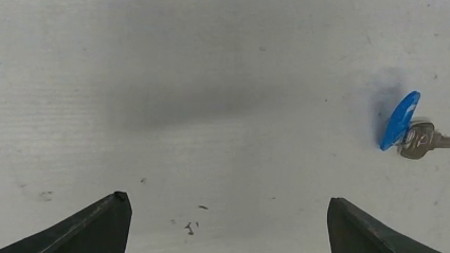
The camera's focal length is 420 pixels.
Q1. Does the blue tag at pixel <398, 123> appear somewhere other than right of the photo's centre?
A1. no

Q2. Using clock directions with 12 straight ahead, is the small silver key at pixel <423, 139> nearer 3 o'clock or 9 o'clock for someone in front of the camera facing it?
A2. 9 o'clock

